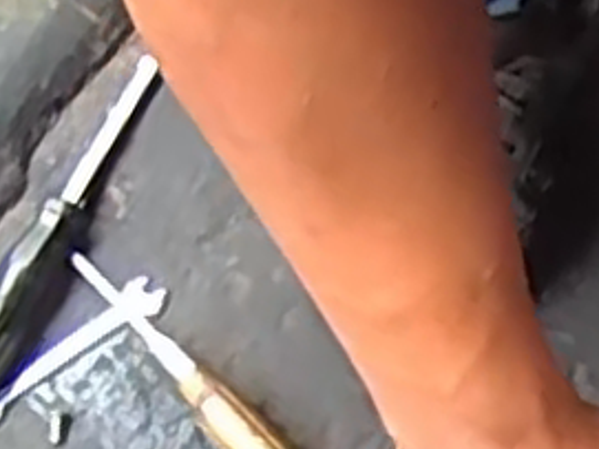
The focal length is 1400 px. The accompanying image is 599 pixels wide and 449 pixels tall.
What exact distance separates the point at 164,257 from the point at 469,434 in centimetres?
35.3

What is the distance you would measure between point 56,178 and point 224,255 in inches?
3.93

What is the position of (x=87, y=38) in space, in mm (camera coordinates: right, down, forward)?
(-115, -101, 770)

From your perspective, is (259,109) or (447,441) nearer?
(259,109)

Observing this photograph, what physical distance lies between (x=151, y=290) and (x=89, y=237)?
0.045 m

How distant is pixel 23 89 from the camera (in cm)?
75.5

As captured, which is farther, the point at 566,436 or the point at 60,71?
the point at 60,71

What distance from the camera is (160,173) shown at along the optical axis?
758 mm

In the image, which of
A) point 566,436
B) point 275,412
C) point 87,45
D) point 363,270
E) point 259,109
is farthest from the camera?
point 87,45

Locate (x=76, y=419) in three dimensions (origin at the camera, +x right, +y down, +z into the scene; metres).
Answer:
(-0.109, 0.096, 0.704)

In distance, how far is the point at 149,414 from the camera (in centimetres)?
70.6

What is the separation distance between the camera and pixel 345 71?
33.3 centimetres

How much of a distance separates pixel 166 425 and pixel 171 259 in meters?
0.088

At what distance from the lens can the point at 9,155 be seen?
29.61 inches

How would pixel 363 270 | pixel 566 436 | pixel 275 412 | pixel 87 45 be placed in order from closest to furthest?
pixel 363 270, pixel 566 436, pixel 275 412, pixel 87 45

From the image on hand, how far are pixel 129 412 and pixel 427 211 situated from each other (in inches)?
14.65

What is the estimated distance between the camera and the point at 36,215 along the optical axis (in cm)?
73.4

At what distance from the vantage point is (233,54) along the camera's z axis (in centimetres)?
33.0

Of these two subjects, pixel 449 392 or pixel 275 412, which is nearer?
pixel 449 392

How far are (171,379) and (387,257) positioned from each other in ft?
1.148

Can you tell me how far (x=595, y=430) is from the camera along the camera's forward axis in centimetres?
43.2

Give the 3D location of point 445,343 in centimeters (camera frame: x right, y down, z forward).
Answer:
(4.1, 3.3, 38.9)

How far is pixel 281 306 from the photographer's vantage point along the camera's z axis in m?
0.726
